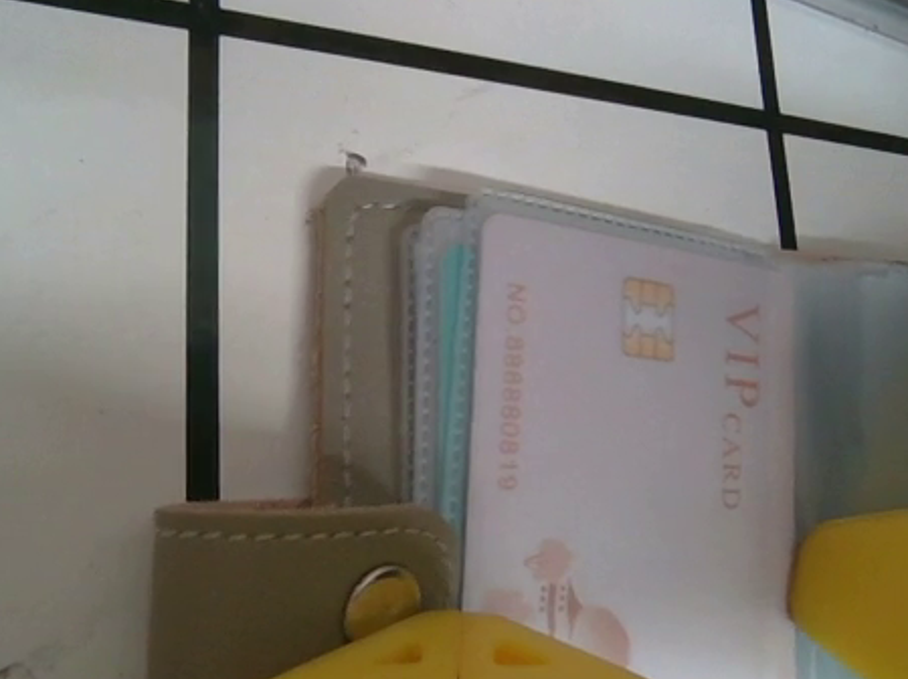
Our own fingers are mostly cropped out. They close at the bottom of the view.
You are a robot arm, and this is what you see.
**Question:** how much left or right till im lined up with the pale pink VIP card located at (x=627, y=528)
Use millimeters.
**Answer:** right by 22

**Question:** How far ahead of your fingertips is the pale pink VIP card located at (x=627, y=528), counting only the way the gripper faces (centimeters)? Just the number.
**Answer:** 1.6

